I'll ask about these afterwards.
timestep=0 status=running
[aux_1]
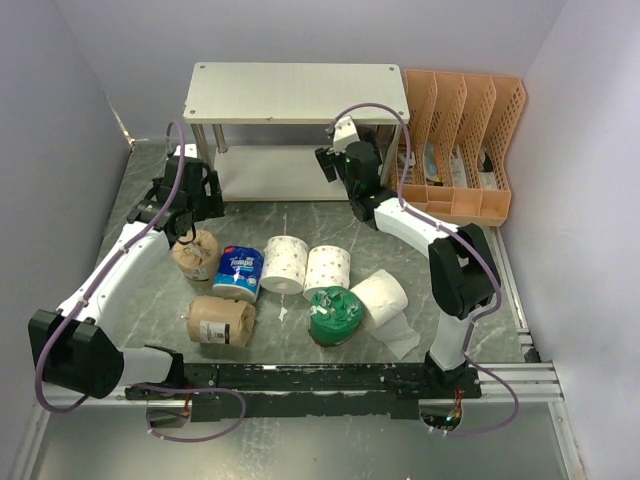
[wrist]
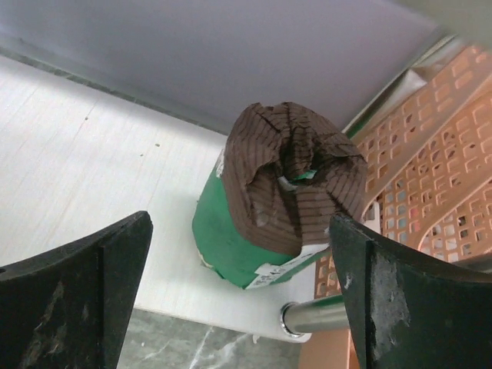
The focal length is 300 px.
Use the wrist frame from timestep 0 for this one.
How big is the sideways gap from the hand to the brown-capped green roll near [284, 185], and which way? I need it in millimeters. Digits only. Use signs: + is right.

+24

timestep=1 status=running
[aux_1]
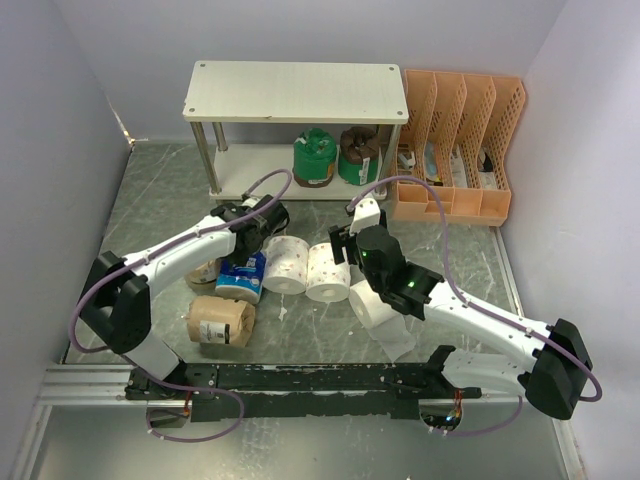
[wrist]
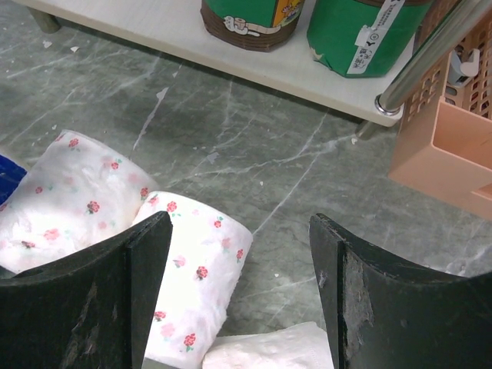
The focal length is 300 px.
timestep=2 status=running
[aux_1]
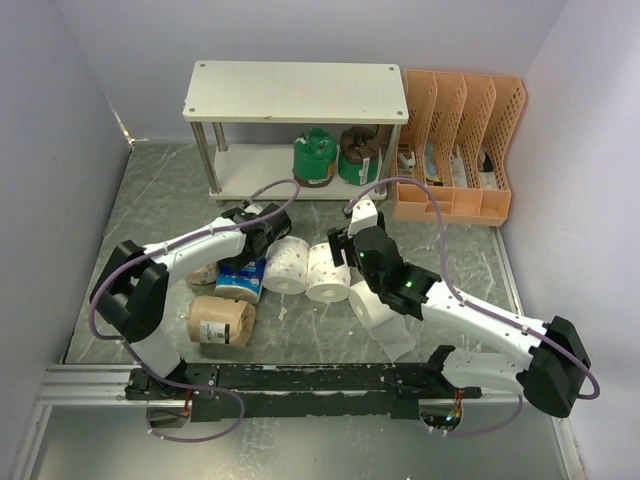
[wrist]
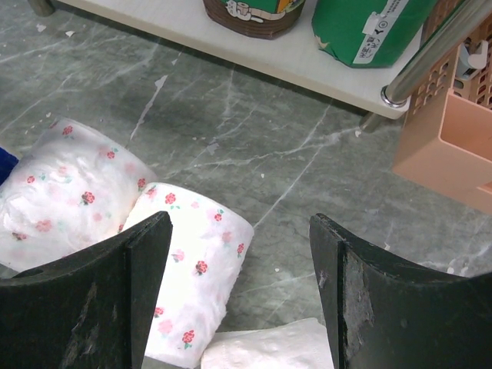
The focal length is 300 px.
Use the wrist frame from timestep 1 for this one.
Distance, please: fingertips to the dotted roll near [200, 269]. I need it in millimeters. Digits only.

96

